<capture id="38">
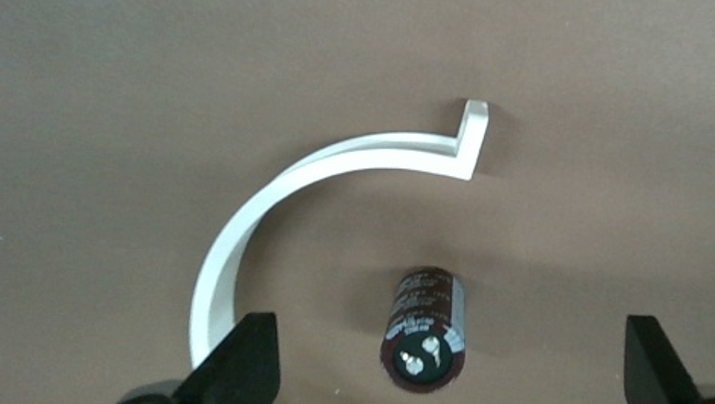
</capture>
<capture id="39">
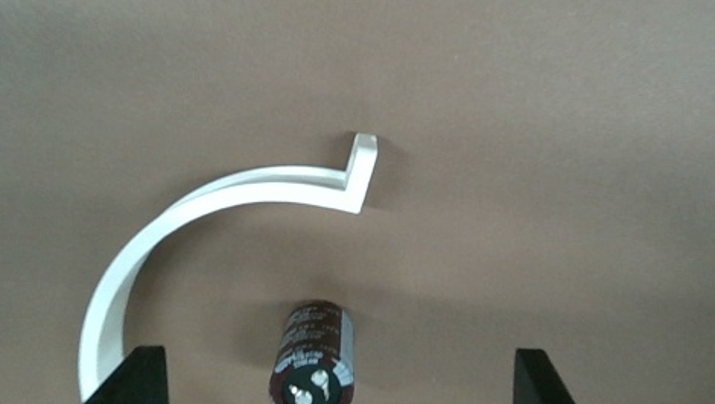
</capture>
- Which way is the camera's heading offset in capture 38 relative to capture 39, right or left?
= left
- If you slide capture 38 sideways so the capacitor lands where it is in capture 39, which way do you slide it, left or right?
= left
